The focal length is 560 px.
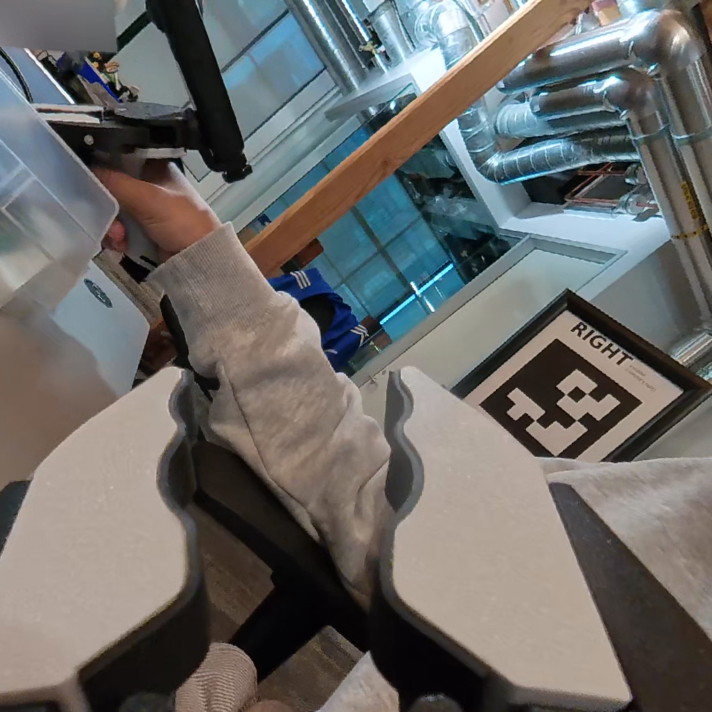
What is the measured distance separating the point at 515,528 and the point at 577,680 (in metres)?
0.023

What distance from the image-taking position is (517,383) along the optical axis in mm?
867

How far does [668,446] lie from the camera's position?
296.9 centimetres

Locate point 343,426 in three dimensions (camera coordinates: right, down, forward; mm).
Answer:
(-12, 57, 432)

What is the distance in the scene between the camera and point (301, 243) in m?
2.896

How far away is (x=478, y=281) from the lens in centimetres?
421.0

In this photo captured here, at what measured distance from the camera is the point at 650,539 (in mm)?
306

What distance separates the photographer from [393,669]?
7.3 cm

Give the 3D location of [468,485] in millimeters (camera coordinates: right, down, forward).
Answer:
(18, 21, 91)

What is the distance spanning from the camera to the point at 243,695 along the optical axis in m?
0.338

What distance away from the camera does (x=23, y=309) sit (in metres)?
0.359

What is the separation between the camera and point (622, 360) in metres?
0.831

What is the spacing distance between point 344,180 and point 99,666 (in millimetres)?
2951

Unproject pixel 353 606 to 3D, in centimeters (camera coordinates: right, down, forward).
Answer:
(-0.4, 18.4, 39.2)
